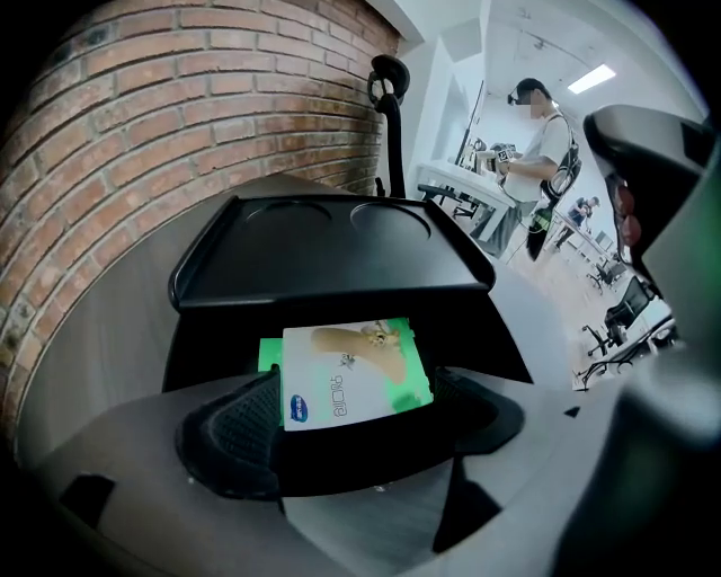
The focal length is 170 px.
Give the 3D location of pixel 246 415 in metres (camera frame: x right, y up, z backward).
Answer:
(-0.045, -0.052, -0.049)

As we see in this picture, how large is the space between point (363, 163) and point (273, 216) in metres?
0.868

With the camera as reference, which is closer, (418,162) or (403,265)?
(403,265)

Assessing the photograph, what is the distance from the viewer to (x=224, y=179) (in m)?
0.323

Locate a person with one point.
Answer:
[544, 118]

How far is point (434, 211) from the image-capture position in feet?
0.612

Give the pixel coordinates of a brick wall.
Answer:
(169, 123)

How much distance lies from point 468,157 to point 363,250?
2533 millimetres

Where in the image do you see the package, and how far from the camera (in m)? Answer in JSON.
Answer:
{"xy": [358, 392], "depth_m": 0.105}

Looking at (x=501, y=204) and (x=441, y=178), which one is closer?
(x=501, y=204)

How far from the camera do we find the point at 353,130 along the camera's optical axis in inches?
23.22

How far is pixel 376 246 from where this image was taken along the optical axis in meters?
0.138

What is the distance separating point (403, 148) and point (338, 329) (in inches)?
40.13

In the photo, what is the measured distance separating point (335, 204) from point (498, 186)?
1460 mm

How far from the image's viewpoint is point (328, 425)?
9.0 centimetres

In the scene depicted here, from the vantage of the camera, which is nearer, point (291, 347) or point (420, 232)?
point (291, 347)

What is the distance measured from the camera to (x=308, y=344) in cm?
12.2

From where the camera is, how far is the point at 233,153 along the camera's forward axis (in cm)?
30.3

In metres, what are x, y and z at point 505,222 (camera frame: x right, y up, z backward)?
(0.935, 0.395, -0.868)

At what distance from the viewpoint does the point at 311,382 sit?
0.106m
